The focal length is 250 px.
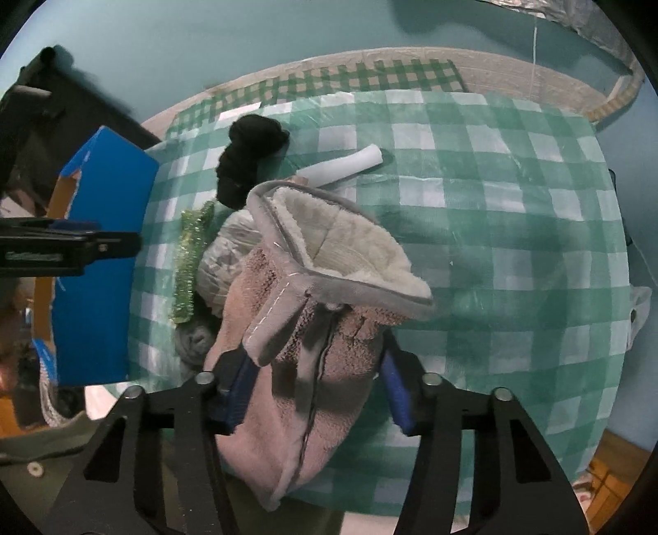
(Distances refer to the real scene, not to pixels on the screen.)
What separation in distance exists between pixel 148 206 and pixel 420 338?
34.5 cm

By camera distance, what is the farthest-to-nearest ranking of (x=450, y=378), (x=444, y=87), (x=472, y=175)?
(x=444, y=87), (x=472, y=175), (x=450, y=378)

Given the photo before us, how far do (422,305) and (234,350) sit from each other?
7.4 centimetres

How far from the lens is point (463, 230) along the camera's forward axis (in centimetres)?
16.2

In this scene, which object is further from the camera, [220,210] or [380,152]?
[220,210]

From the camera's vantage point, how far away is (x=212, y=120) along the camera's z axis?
0.795 m

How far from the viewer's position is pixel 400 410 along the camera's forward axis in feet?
0.230

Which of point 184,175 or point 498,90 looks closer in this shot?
point 184,175

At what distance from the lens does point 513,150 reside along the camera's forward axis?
156mm

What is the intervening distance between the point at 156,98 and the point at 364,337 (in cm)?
126.5

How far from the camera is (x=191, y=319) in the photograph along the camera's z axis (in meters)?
0.173

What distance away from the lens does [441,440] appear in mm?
49

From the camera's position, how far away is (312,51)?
60.7 centimetres

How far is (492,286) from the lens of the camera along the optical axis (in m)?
0.148

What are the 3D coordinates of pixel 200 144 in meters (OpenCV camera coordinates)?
(-0.148, -0.153, 0.268)

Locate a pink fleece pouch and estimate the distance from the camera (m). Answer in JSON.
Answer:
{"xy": [296, 371], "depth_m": 0.103}

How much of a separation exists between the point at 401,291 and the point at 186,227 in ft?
0.632

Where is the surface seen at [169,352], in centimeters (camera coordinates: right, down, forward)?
(-15.6, 8.9, 22.2)

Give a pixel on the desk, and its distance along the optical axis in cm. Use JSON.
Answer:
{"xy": [513, 231], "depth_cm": 14.9}
